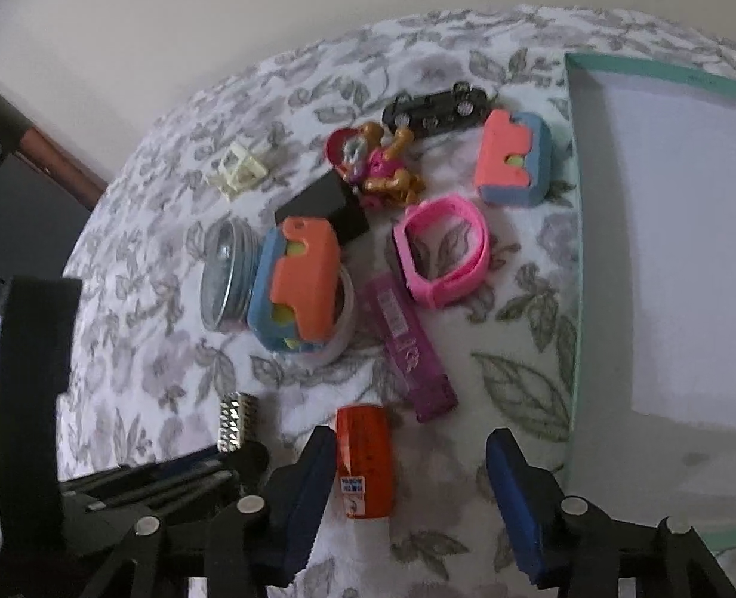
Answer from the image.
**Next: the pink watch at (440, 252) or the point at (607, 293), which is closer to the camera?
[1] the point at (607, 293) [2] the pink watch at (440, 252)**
[1] the point at (607, 293)

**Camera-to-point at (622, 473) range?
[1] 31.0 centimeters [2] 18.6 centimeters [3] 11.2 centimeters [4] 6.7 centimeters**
[3] 11.2 centimeters

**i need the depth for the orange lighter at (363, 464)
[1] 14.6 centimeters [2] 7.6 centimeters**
[1] 14.6 centimeters

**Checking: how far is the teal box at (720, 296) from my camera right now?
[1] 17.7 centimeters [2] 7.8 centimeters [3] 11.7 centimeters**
[3] 11.7 centimeters

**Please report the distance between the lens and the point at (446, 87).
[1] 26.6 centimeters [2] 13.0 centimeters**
[1] 26.6 centimeters

